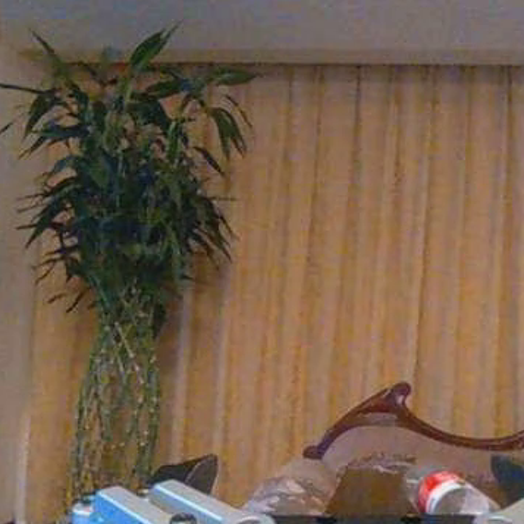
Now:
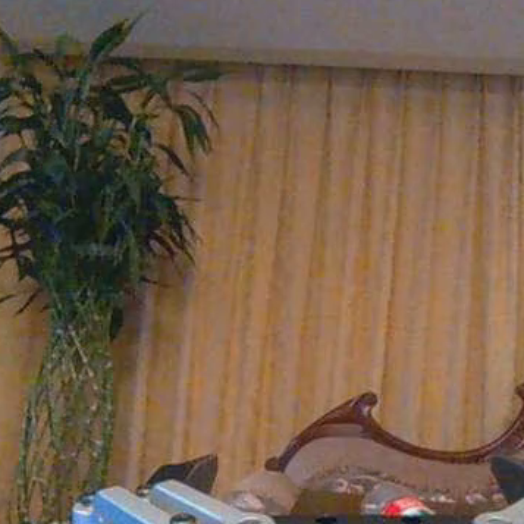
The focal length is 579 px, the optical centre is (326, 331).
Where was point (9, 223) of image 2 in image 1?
[58, 227]
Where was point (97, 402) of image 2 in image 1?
[143, 395]
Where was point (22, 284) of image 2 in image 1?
[71, 283]
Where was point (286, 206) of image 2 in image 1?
[318, 202]
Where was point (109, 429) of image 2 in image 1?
[155, 420]
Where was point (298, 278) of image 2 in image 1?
[331, 272]
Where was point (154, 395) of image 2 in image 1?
[195, 388]
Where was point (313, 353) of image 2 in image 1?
[347, 345]
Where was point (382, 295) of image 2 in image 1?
[413, 287]
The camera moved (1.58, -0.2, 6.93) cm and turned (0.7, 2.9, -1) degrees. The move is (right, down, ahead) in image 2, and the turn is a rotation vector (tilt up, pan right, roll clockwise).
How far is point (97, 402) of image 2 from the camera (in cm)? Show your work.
Match in image 1: (143, 395)
Lens distortion: small
Corrected for the turn = (143, 395) rotated by (-0.7, -2.9, 1) degrees = (109, 400)
Shift in x = 109 - 97 = 12 px
Pixels from centre = 109 - 326 = -217 px
Depth = (focal length · move right - pixels from centre · move ahead) / shift = (579 · 1.58 - (-217) · 6.93) / 12 = (914.82 - (-1503.81)) / 12 = 2418.63 / 12 = 201.6 cm
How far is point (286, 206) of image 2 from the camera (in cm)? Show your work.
Match in image 1: (318, 202)
Lens distortion: small
Corrected for the turn = (318, 202) rotated by (-0.7, -2.9, 1) degrees = (291, 209)
Shift in x = 291 - 286 = 5 px, too small to triangulate
Depth by eye ≈ 262.1 cm
